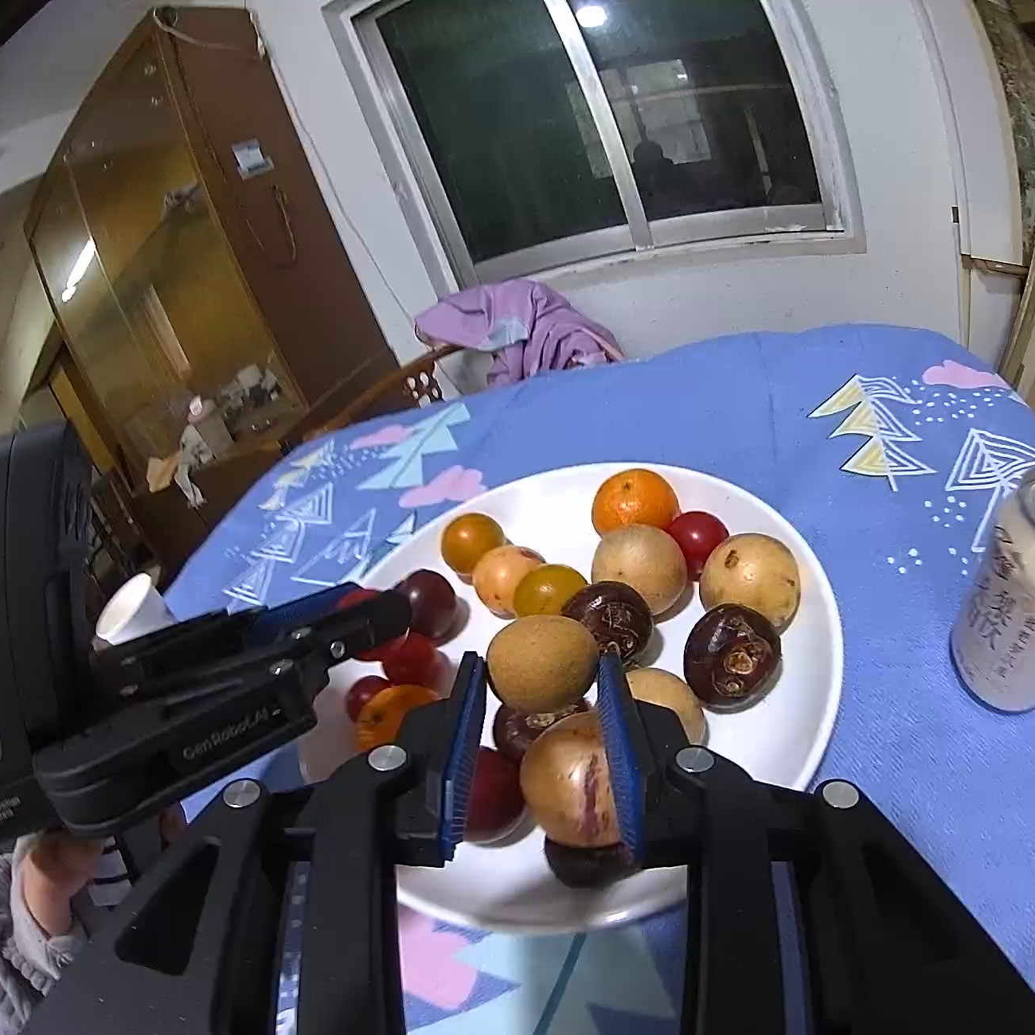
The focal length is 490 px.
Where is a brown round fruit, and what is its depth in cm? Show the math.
Position in the image: (542, 663)
Endpoints: (536, 615), (551, 713)
Apparent size = sqrt((551 - 536)**2 + (713 - 615)**2) = 99 px
Physical size ~ 2.6 cm
Depth = focal length * physical size / apparent size = 490 * 2.6 / 99 = 12.9 cm
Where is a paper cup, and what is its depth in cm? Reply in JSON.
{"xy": [134, 610], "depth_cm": 28.7}
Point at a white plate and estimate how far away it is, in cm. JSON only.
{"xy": [803, 717], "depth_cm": 14.9}
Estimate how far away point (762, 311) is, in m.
1.063
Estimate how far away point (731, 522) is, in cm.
23.9
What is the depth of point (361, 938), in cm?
4.0
